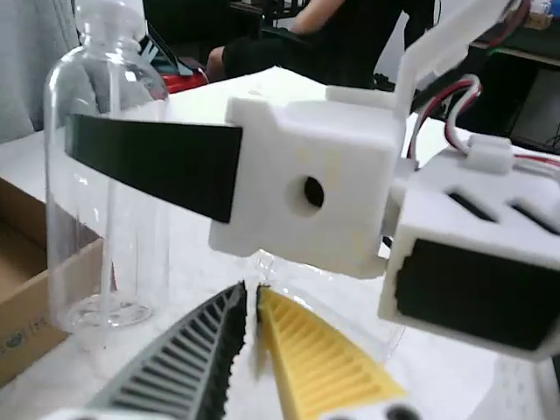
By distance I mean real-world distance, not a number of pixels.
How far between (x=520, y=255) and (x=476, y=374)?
252mm

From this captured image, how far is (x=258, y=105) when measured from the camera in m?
0.094

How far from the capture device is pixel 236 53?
134.7 cm

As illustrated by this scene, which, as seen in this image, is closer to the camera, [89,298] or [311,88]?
[89,298]

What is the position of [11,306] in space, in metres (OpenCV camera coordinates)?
(-0.145, 0.051, 0.213)

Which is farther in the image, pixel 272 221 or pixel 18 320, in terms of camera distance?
pixel 18 320

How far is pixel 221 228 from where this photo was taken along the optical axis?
0.344 feet

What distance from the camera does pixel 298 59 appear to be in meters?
1.394

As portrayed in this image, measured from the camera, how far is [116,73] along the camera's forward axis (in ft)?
0.471

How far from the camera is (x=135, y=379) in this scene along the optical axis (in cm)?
8.4

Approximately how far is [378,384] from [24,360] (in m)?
0.234

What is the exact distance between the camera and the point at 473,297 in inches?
3.14

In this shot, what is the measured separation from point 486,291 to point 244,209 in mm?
57

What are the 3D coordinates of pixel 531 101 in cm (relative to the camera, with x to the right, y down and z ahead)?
(112.8, -49.9, 177.9)

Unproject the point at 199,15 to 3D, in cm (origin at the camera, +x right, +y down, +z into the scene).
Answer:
(-34.5, -83.3, 168.0)

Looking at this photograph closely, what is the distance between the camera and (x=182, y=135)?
0.100 metres

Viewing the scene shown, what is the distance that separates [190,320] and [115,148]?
0.052 metres

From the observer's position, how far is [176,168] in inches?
4.07

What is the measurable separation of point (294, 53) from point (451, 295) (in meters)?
1.415

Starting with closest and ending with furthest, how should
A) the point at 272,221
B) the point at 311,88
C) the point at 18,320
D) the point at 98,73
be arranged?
the point at 272,221, the point at 98,73, the point at 18,320, the point at 311,88

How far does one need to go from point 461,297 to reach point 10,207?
38.0 cm

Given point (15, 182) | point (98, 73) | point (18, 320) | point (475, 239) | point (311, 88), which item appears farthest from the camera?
point (311, 88)

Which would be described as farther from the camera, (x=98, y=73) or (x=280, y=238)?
(x=98, y=73)
